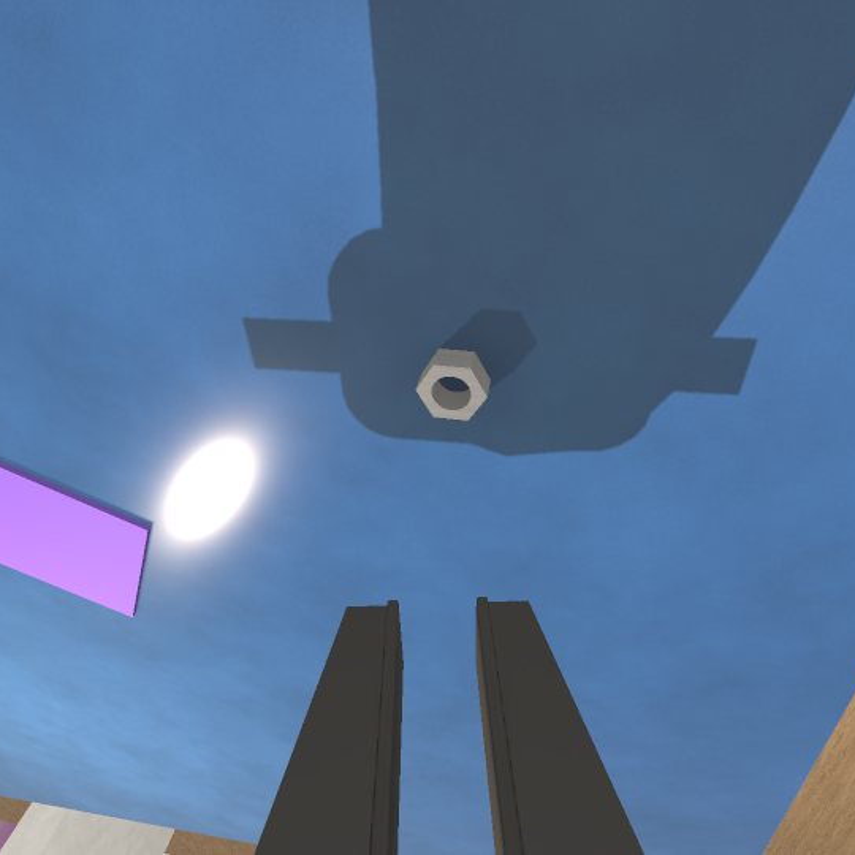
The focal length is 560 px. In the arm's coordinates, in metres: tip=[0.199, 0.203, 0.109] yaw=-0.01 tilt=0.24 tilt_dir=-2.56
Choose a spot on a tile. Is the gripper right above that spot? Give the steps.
Tile: at (56, 534)
Spot straight below the gripper: (495, 336)
Offset right in the picture ≈ -0.209 m
Offset up in the picture ≈ -0.121 m
Picture right, in the arm's axes = (cos(yaw), sin(yaw)) = (cos(-0.01), sin(-0.01)) = (1.000, -0.010)
Picture up, in the arm's axes = (-sin(yaw), cos(yaw)) = (0.010, 1.000)
Move = offset right × picture right + offset up × picture up = -0.209 × (1.000, -0.010) + (-0.121) × (0.010, 1.000) = (-0.210, -0.119) m
Target = tip + move = (0.199, 0.203) + (-0.210, -0.119) = (-0.011, 0.084) m
Length of the move = √((-0.210)² + (-0.119)²) = 0.241 m
Lined up (within 0.02 m)? 0.241 ≥ 0.02, so no
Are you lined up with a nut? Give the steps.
Nut: at (447, 398)
Spot straight below the gripper: (495, 336)
Offset right in the picture ≈ -0.014 m
Offset up in the picture ≈ -0.020 m
Picture right, in the arm's axes = (cos(yaw), sin(yaw)) = (cos(-0.01), sin(-0.01)) = (1.000, -0.010)
Picture up, in the arm's axes = (-sin(yaw), cos(yaw)) = (0.010, 1.000)
Move = offset right × picture right + offset up × picture up = -0.014 × (1.000, -0.010) + (-0.020) × (0.010, 1.000) = (-0.014, -0.020) m
Target = tip + move = (0.199, 0.203) + (-0.014, -0.020) = (0.185, 0.183) m
Length of the move = √((-0.014)² + (-0.020)²) = 0.024 m
Lined up (within 0.02 m)? 0.024 ≥ 0.02, so no
